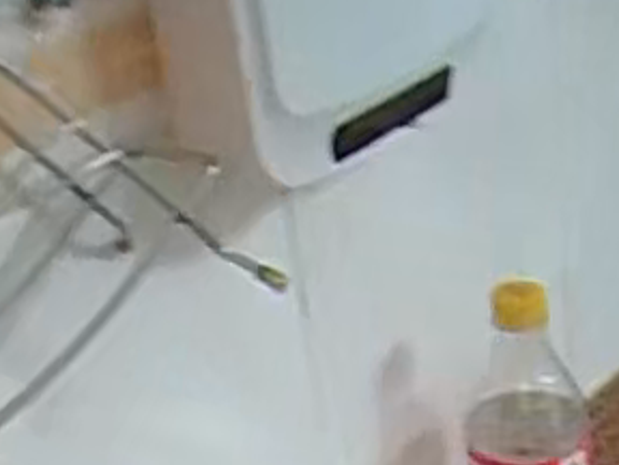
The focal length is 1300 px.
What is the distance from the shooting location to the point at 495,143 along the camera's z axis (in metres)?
1.151

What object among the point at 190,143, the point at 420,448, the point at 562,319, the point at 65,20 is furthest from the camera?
the point at 562,319

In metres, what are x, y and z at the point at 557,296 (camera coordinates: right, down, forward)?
(0.281, 0.072, 1.463)

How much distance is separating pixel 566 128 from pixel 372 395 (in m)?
0.508

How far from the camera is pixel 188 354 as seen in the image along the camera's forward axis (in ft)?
2.179

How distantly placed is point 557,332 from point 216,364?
894 mm

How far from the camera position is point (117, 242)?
55.0 cm

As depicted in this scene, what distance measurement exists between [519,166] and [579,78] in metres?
0.143

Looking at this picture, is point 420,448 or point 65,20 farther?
point 420,448

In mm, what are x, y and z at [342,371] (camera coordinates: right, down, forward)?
(19, 79, 741)

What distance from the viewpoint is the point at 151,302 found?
0.620m

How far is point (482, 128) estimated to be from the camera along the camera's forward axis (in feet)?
3.661

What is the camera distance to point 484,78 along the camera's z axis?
1.022 metres

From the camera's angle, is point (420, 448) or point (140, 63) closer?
point (140, 63)

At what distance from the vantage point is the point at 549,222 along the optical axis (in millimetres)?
1348

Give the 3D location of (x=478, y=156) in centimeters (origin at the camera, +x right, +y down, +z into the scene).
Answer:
(15.2, -6.9, 117.1)

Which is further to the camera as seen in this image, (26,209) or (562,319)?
(562,319)

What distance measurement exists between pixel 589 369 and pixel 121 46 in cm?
115.9

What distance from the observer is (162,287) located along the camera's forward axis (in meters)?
0.613

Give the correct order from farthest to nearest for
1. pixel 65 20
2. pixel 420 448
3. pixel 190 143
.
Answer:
pixel 420 448 > pixel 190 143 > pixel 65 20

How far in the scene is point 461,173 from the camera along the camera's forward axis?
46.98 inches

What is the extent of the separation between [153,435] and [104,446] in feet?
0.091
